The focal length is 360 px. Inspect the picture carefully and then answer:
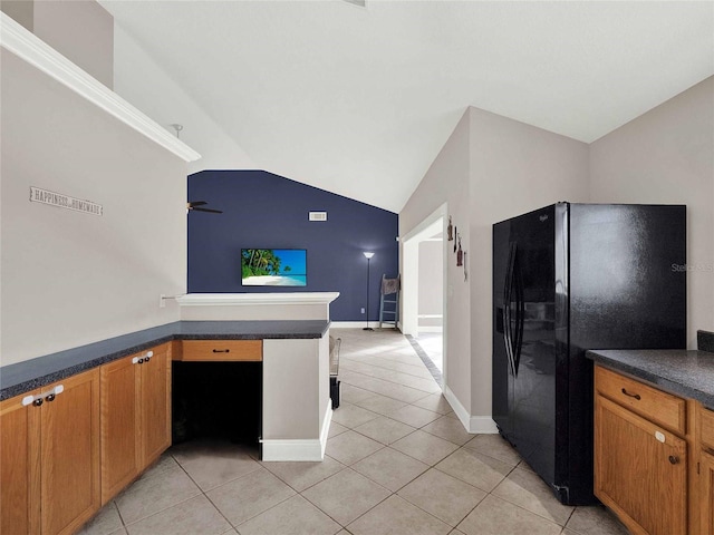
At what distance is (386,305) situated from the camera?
332 inches

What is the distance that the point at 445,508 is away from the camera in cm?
197

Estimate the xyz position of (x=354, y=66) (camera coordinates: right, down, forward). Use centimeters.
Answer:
(-2, -149, 269)

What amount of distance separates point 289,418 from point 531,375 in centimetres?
160

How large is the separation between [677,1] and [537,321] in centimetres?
164

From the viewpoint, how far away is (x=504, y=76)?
242 cm

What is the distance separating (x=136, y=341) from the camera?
7.11 feet

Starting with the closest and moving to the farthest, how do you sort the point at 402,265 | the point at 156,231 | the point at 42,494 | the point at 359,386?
the point at 42,494
the point at 156,231
the point at 359,386
the point at 402,265

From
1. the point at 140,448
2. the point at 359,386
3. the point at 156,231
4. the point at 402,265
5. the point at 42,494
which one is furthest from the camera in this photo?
the point at 402,265

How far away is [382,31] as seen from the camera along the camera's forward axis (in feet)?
7.36

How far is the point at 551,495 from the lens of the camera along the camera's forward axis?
2072 mm

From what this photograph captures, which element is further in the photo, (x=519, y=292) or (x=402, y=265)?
(x=402, y=265)

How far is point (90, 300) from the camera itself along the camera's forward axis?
7.09ft

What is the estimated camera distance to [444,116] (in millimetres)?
3234

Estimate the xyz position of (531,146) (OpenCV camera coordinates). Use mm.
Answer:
(1413, -980, 2939)

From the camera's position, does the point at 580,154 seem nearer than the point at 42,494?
No

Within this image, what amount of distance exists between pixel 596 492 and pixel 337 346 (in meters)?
2.51

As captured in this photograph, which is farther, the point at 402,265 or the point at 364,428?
the point at 402,265

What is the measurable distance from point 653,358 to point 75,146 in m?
3.26

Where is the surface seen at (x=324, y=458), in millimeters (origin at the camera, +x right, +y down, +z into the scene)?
(-225, 1311, 2488)

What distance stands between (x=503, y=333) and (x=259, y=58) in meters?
2.86

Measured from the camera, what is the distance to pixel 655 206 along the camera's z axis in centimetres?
204

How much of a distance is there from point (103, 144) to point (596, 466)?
3.40m
